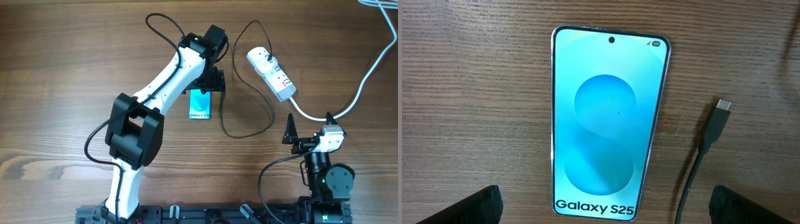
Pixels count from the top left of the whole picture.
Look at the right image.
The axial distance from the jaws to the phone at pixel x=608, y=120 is 0.060 m.
